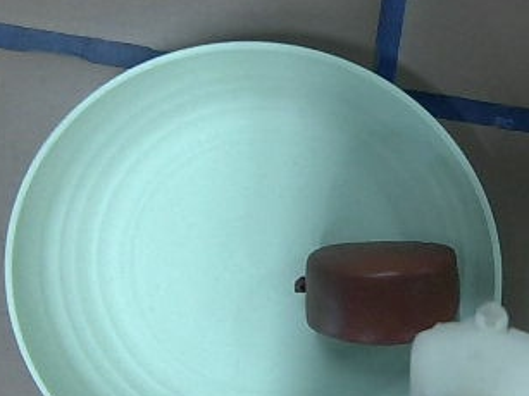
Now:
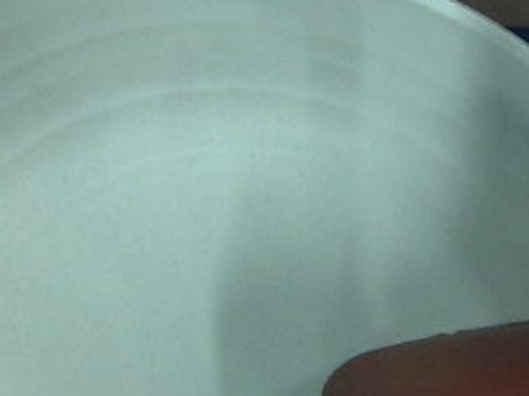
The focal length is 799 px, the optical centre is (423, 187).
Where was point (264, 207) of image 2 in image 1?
[292, 166]
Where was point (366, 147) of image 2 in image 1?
[345, 142]
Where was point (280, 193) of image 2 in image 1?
[300, 160]
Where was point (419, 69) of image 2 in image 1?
[372, 109]
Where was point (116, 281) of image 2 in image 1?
[215, 193]
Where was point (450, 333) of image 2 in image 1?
[377, 242]
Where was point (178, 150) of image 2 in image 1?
[254, 133]
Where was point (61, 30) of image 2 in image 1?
[211, 72]
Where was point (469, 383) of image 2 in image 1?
[378, 258]
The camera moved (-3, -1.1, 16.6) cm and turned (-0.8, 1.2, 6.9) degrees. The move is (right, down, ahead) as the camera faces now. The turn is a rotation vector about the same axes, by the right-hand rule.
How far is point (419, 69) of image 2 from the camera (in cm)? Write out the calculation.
In image 1: (372, 109)
Lens distortion: small
Without the rotation = (372, 109) rotated by (0.8, -1.2, -6.9) degrees = (345, 105)
Parallax in x = 345 - 419 = -74 px
Pixels from centre = 345 - 423 = -78 px
Depth = (focal length * move right - pixels from centre * move ahead) / parallax = (799 * (-3) - (-78) * 16.6) / (-74) = (-2397 - (-1294.8)) / (-74) = -1102.2 / (-74) = 14.9 cm
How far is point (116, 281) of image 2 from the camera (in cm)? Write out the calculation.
In image 1: (215, 193)
Lens distortion: small
Without the rotation = (215, 193) rotated by (0.8, -1.2, -6.9) degrees = (199, 208)
Parallax in x = 199 - 116 = 83 px
Pixels from centre = 199 - 423 = -224 px
Depth = (focal length * move right - pixels from centre * move ahead) / parallax = (799 * (-3) - (-224) * 16.6) / 83 = (-2397 - (-3718.4)) / 83 = 1321.4 / 83 = 15.9 cm
